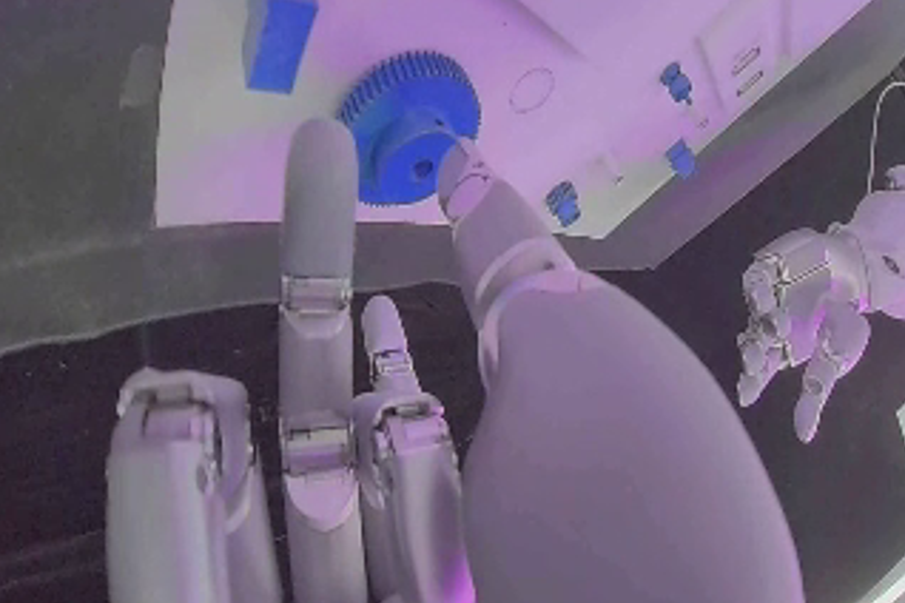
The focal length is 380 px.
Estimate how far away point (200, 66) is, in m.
0.082
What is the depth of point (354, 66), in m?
0.114
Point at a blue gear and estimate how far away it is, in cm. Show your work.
Position in the image: (408, 109)
Edges: (396, 58), (430, 193)
Size in the image = √((430 - 396)² + (193 - 58)²) = 139 px
Real size ≈ 4.6 cm
Depth = focal length × real size / size in the image = 380 × 4.6 / 139 = 12.6 cm
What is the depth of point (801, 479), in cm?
82.1
